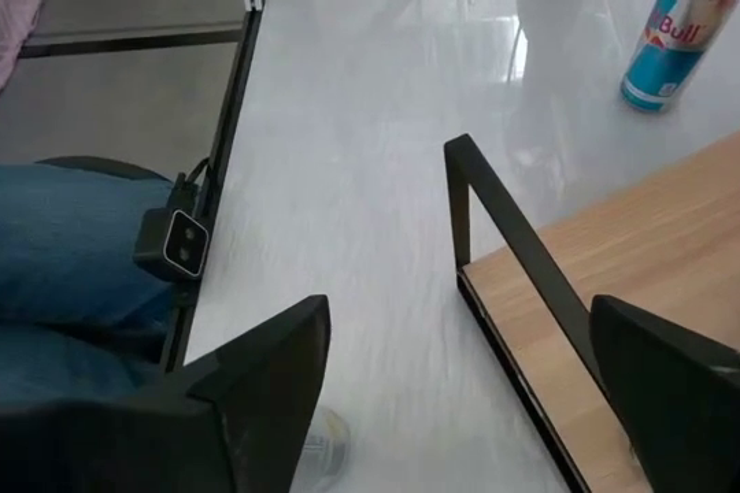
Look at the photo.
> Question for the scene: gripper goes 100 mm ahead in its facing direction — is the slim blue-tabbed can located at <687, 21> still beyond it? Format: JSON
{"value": true}
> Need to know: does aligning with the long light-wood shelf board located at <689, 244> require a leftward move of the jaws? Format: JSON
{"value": false}
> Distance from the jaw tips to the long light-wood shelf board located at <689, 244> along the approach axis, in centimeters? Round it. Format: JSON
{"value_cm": 18}
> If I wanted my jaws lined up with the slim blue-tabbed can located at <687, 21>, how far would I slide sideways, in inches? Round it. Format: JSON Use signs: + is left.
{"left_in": -7}
